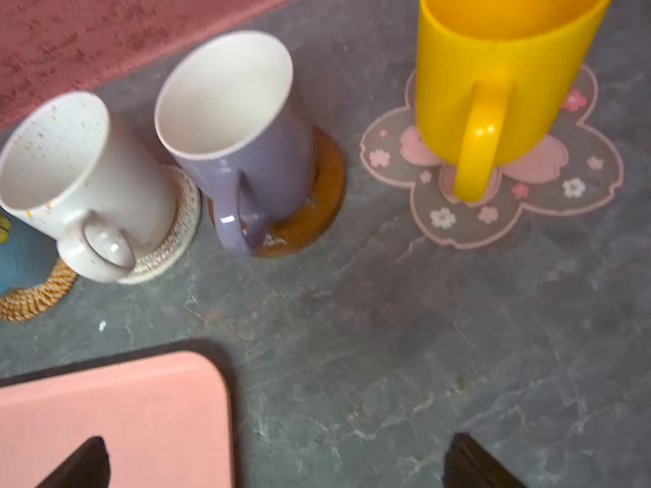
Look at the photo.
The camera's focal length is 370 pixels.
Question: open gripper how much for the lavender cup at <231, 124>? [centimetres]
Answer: Best guess: 7.0 centimetres.

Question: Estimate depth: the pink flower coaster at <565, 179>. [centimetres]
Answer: That's 22.7 centimetres.

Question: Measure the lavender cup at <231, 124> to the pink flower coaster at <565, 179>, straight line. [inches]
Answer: Close to 8.5 inches.

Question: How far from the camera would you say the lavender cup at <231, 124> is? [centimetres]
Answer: Around 26.1 centimetres.

